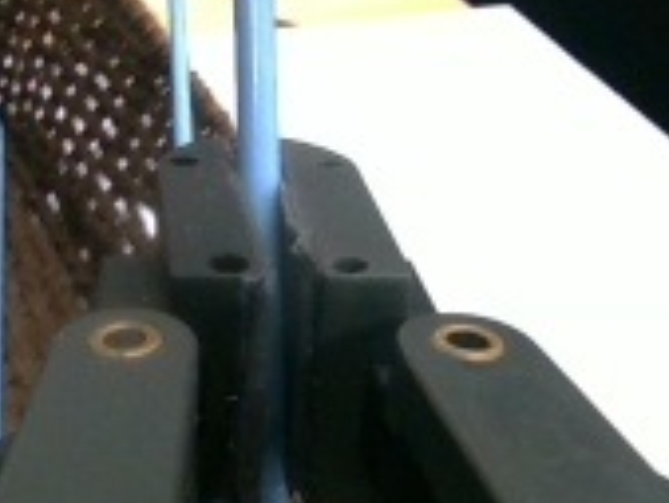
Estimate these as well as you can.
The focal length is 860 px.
Which is closer to where the photo was taken from, the surface at <120, 144> or the surface at <85, 465>?
=> surface at <85, 465>
Need to know the nearer one: the surface at <477, 421> or the surface at <417, 41>.
=> surface at <477, 421>
Which lies at a shorter distance from the camera: the surface at <227, 211> or the surface at <615, 160>?
=> surface at <227, 211>
What distance is there between the surface at <120, 144> and the surface at <85, 465>? [mm] Digits only.
=> 269
